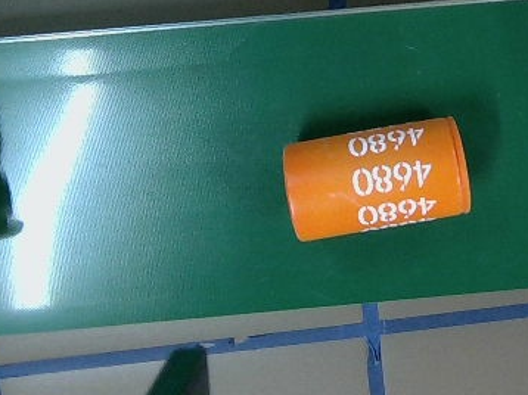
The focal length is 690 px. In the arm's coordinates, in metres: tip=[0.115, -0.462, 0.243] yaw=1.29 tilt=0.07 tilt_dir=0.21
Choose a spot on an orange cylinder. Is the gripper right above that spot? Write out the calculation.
Orange cylinder: pixel (398, 174)
Spot straight below the gripper: (377, 185)
Error right in the image ≈ 0.010 m
Error up in the image ≈ 0.005 m
Image right, in the arm's axes = (cos(yaw), sin(yaw)) = (cos(1.29), sin(1.29)) = (0.277, 0.961)
Image up, in the arm's axes = (-sin(yaw), cos(yaw)) = (-0.961, 0.277)
Move = error right × image right + error up × image up = 0.010 × (0.277, 0.961) + 0.005 × (-0.961, 0.277) = (-0.002, 0.011) m
Goal = tip + move = (0.115, -0.462) + (-0.002, 0.011) = (0.113, -0.451) m
Distance to move = √((-0.002)² + 0.011²) = 0.011 m
Lined up (within 0.02 m)? 0.011 < 0.02, so yes
